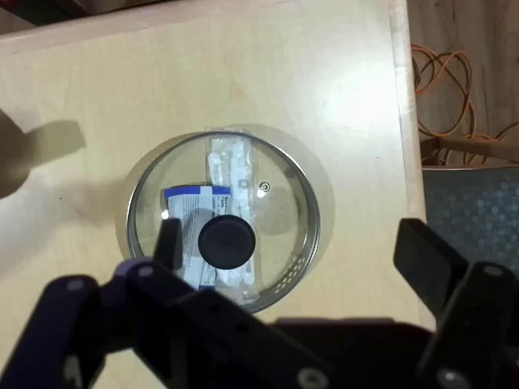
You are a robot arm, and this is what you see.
lens-to-table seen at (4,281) distance (metres)	0.458
lens-to-dark knob distance (metres)	0.370
breadth of the dark knob (metres)	0.054
true distance the table seen at (4,281) to the dark knob seen at (227,241) (metres)	0.275
